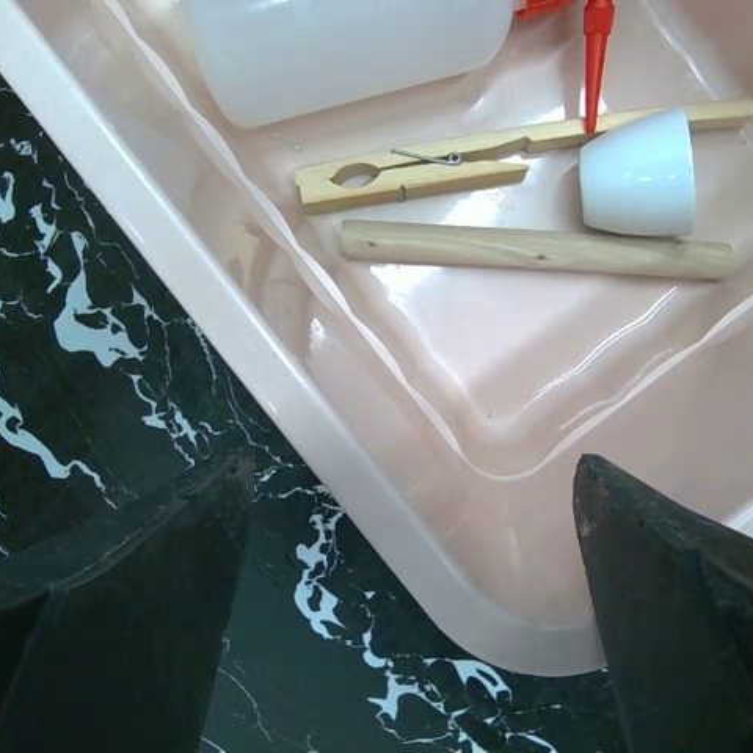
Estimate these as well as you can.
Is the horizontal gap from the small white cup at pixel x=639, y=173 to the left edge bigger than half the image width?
yes

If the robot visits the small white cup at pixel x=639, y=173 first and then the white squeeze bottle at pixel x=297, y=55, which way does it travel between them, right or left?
left

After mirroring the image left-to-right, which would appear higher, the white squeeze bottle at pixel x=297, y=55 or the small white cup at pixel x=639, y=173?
the white squeeze bottle

